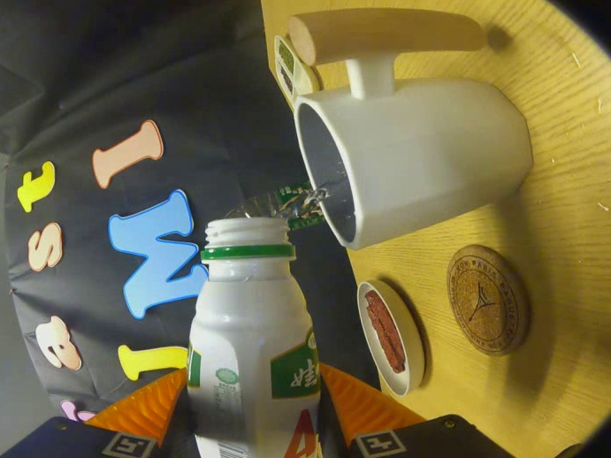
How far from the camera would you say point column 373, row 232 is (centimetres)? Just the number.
9.9
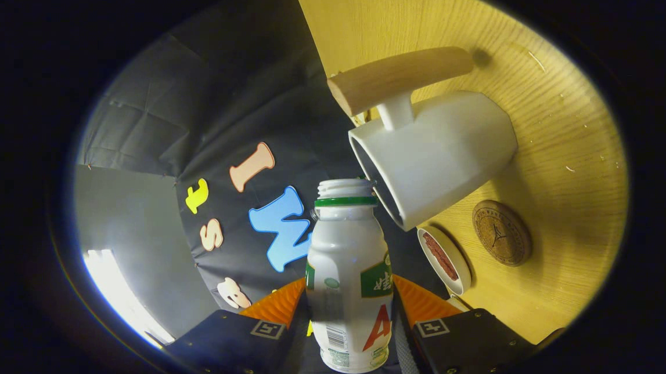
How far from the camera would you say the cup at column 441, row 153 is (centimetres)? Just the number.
8.4
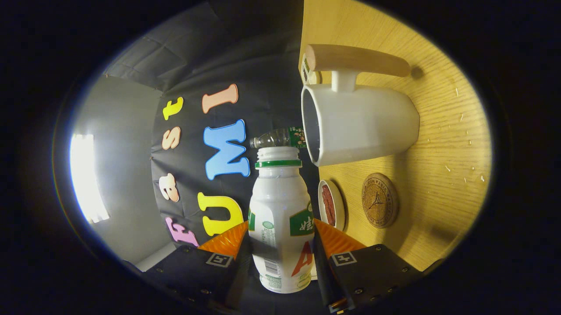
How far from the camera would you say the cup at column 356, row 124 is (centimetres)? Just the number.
8.2
